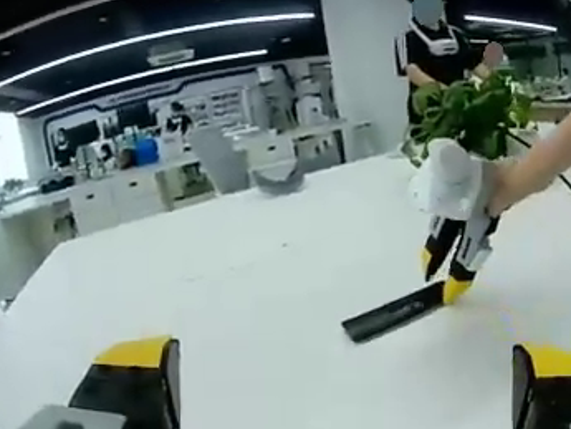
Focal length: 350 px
Q1. So how far is the spot at pixel x=174, y=42 from the spot at pixel x=338, y=125? In feet, please. Round it.
A1. Estimated: 10 feet.

Q2. Compute the depth of the spot at pixel x=333, y=40 in camera coordinates. In feet, please. Round it.
A2. 11 feet, roughly.

Q3. Guess how far the spot at pixel x=167, y=55 is from the lens. In feet, please. Round it.
A3. It's roughly 15 feet from the lens.

